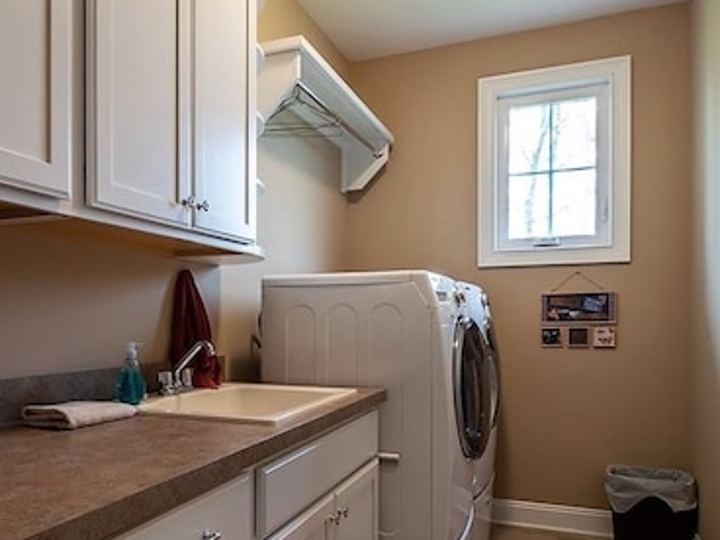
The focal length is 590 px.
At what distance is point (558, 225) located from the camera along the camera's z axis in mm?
3462

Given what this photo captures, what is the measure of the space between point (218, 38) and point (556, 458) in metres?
2.78

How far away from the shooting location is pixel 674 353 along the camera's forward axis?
126 inches

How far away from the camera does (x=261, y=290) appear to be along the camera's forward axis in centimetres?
242

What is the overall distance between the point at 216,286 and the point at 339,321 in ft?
1.61

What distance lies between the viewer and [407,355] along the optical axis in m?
2.11

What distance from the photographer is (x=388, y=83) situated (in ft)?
12.3

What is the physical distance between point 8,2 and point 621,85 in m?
3.11

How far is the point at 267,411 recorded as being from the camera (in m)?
1.92

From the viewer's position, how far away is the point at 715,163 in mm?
2726

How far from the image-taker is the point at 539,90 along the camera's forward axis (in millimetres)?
3510

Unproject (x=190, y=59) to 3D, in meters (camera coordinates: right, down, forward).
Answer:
(-0.46, -0.56, 1.56)

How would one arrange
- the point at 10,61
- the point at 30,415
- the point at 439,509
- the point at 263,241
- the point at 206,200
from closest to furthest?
the point at 10,61 → the point at 30,415 → the point at 206,200 → the point at 439,509 → the point at 263,241

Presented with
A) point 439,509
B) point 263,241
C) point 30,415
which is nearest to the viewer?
point 30,415

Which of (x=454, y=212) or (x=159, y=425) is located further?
(x=454, y=212)

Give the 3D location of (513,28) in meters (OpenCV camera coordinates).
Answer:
(0.83, -1.33, 3.48)

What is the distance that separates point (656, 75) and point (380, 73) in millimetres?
1486

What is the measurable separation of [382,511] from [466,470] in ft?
1.32

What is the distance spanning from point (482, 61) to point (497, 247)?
3.54 feet

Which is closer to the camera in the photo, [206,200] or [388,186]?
[206,200]

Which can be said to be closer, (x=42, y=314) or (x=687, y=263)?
(x=42, y=314)

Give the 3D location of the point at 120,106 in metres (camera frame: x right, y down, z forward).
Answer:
(-0.54, -0.37, 1.29)

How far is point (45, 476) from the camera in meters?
0.87
